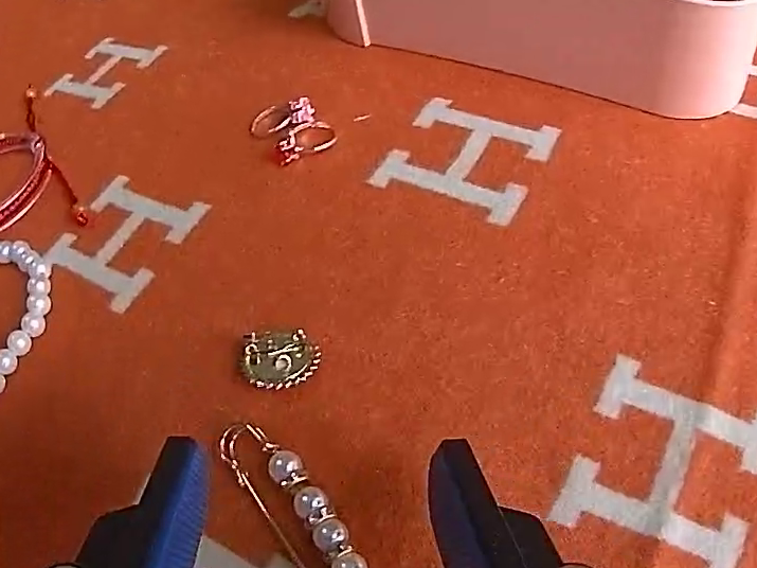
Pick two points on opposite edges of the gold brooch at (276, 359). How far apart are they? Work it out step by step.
Real span ≈ 2.0 cm
Edge pixels: (239, 361), (319, 358)
Span in pixels = √((319 - 239)² + (361 - 358)²) = 80 px
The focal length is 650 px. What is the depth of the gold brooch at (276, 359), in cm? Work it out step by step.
Distance = focal length · real span / span in pixels = 650 · 2.0 / 80 = 16.2 cm
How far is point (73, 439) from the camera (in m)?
0.164
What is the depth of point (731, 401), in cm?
13.0
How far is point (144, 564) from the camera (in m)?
0.080
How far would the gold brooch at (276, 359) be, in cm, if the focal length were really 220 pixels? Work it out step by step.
Distance = focal length · real span / span in pixels = 220 · 2.0 / 80 = 5.5 cm
